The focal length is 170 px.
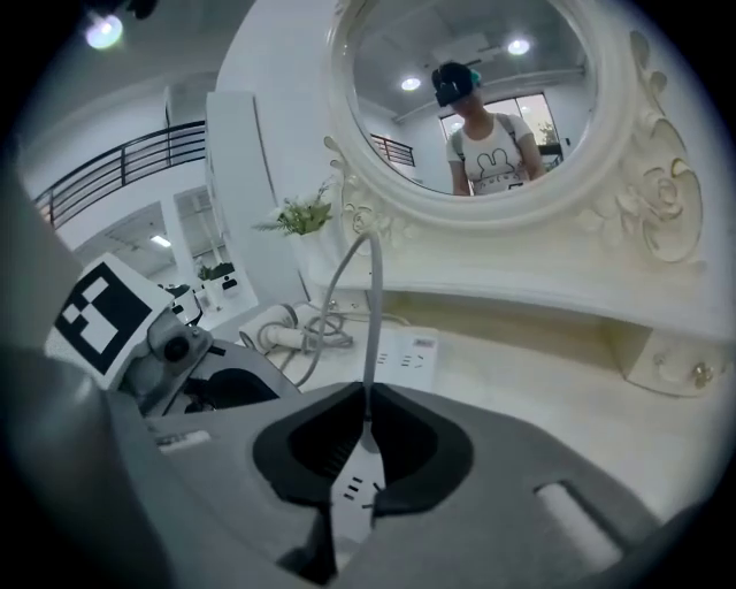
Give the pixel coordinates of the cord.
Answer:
(370,310)

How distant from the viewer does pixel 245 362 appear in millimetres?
116

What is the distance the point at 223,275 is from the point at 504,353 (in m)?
2.223

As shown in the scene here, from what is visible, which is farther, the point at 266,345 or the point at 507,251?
the point at 266,345

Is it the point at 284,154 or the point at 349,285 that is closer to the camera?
the point at 349,285

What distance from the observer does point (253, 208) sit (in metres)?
0.681

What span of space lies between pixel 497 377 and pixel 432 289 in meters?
0.130

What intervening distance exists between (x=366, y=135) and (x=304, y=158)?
0.273 meters

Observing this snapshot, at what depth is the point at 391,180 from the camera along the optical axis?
28.1cm

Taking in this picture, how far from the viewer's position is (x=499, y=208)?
0.188 metres

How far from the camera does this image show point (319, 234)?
46.2 cm

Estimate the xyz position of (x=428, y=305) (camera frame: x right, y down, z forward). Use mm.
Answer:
(119, 23, 340)

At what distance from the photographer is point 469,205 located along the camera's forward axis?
215 mm

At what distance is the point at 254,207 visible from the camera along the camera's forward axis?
68.3cm

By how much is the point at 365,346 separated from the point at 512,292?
21.4cm

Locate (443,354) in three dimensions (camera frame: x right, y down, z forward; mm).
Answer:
(101, 83, 219)

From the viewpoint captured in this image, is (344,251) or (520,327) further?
(344,251)

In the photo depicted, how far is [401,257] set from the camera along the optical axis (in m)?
0.348
